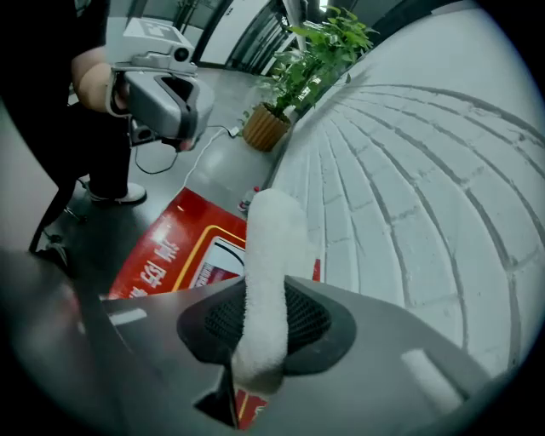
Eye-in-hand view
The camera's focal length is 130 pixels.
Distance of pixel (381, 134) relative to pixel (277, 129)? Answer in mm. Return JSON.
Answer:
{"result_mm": 1096}
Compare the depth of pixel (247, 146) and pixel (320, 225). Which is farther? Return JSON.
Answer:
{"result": "pixel (247, 146)"}
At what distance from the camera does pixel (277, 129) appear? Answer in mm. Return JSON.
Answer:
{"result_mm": 1120}
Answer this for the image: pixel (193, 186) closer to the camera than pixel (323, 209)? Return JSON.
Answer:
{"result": false}
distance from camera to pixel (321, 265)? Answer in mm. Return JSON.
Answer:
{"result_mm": 223}
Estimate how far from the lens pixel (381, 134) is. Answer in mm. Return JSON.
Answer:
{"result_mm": 241}
